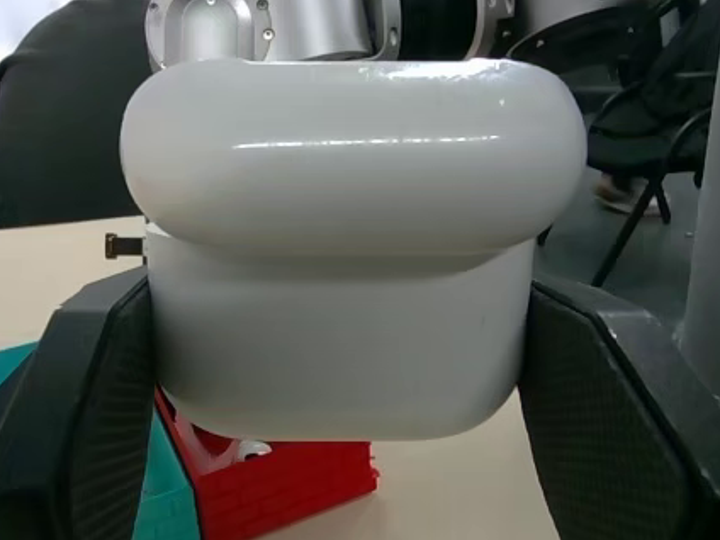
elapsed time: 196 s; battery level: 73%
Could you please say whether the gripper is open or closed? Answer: Open, with its fingers apart
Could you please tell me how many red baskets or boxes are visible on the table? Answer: One
Which one is farther, camera-wise: the surface at (x=382, y=21) or the surface at (x=140, y=308)? Answer: the surface at (x=382, y=21)
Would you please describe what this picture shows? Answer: A glossy white rounded object sits between two black gripper fingers above a light-coloured table with a red container and a teal one, with metallic robot parts and black chairs in the background.
For my depth test, please say which of the surface at (x=315, y=527) and the surface at (x=265, y=172) is the farther object. Answer: the surface at (x=315, y=527)
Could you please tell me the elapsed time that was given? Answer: 196 s
Tell me how far into the scene the spot seen at (x=342, y=245) sits, measured from the camera. Answer: 7.9 cm
